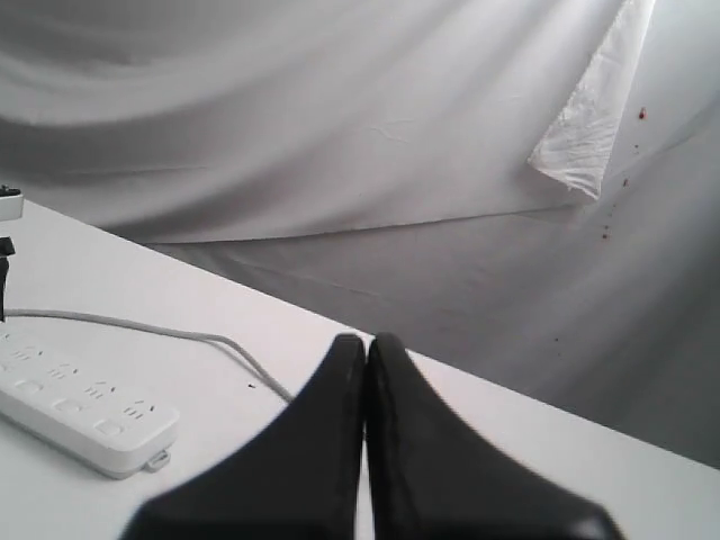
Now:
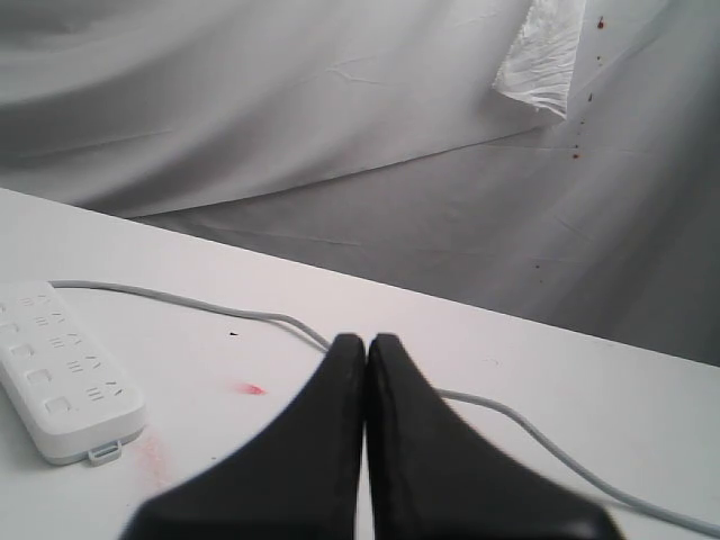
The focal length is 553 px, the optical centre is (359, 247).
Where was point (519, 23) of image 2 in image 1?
[560, 105]
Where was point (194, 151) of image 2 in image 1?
[230, 188]
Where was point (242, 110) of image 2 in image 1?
[281, 155]
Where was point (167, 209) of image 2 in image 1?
[195, 240]
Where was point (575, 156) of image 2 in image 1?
[604, 237]
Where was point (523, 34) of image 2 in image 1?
[563, 116]
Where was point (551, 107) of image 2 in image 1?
[584, 188]
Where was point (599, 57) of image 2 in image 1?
[636, 146]
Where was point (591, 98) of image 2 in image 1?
[625, 183]
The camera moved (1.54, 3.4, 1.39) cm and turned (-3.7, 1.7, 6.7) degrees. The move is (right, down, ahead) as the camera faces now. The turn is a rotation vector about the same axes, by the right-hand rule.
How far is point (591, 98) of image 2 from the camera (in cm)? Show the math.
In image 1: (625, 183)
Lens distortion: small
Corrected for the turn = (625, 183) rotated by (3.7, -1.7, -6.7) degrees = (597, 118)
Shift in y = 118 - 98 = 20 px
Pixels from centre = 118 - 247 = -129 px
Depth = (focal length × move down - pixels from centre × move ahead) / shift = (553 × 3.4 - (-129) × 1.39) / 20 = (1880.2 - (-179.31)) / 20 = 2059.51 / 20 = 103.0 cm
